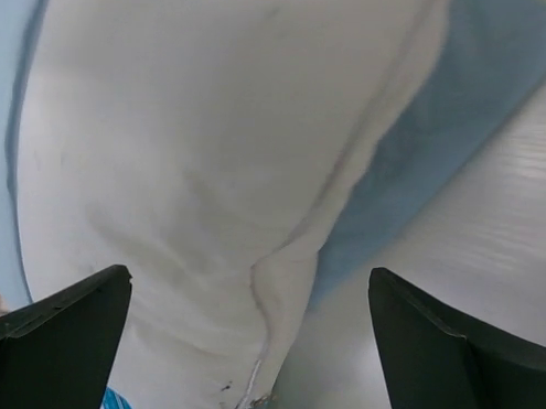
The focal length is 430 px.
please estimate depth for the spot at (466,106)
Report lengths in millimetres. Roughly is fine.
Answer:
Approx. 243 mm
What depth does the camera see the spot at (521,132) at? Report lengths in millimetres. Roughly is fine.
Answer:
Approx. 227 mm
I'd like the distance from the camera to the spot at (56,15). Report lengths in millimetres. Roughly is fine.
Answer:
Approx. 184 mm
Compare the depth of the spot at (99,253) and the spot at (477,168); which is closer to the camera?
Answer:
The spot at (99,253)
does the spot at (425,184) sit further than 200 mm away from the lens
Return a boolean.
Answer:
True
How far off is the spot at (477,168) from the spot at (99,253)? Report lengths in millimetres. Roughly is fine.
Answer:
Approx. 202 mm
